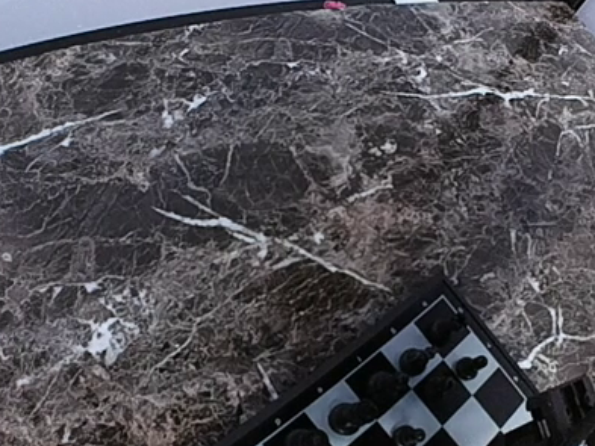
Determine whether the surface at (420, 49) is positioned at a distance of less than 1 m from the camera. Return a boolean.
True

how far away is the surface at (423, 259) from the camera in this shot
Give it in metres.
0.376

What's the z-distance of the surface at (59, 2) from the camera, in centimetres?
37.6

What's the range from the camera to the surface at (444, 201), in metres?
0.407

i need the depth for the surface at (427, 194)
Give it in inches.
16.0

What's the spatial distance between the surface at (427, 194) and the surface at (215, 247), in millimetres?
175

